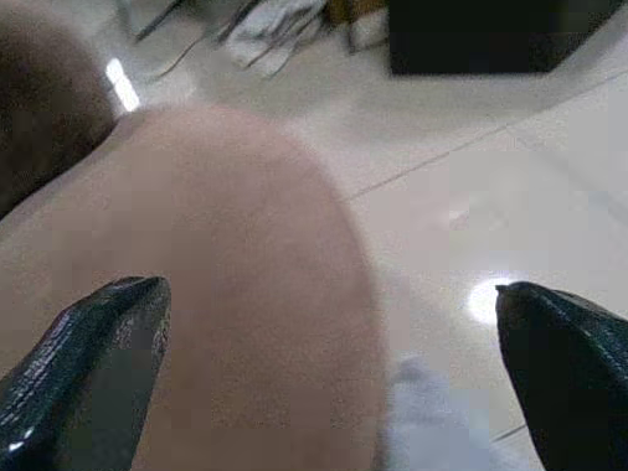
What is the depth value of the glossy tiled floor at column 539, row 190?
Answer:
Around 97.3cm
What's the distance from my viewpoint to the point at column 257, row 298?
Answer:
Around 46.0cm
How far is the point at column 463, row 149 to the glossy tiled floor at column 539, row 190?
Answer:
Around 18.2cm
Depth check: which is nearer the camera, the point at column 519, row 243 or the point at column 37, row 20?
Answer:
The point at column 37, row 20
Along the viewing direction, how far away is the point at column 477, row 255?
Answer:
Around 90.2cm
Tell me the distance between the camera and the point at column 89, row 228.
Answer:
Around 56.5cm
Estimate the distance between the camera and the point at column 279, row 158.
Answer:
Around 61.7cm
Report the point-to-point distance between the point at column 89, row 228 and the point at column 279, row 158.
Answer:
Around 23.4cm
